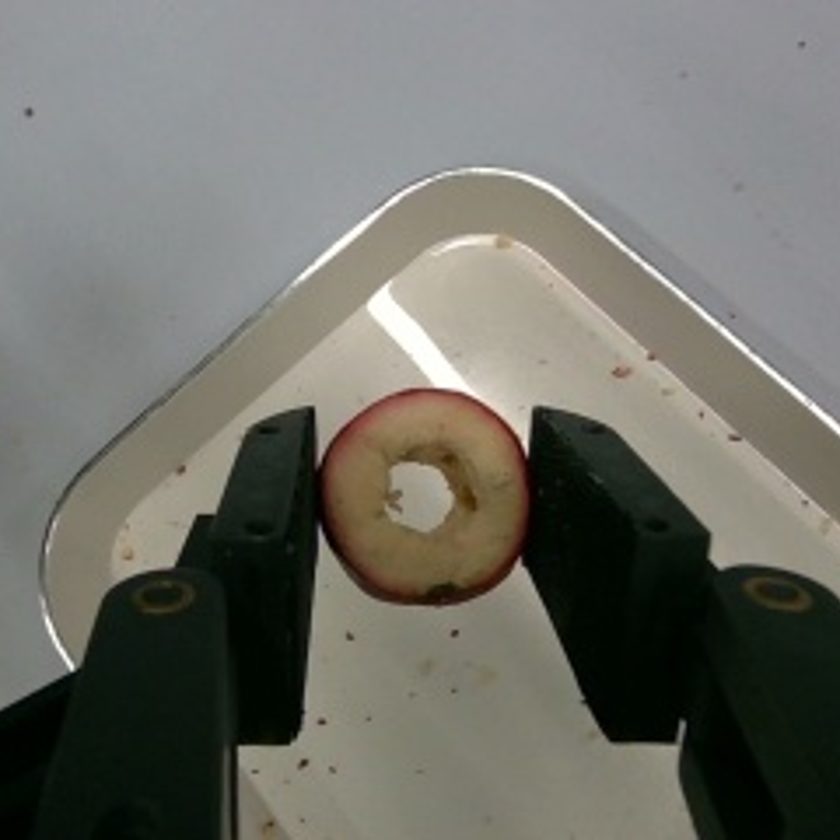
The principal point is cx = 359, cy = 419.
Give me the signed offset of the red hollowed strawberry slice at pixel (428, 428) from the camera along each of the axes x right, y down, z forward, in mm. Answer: (8, 1, 83)
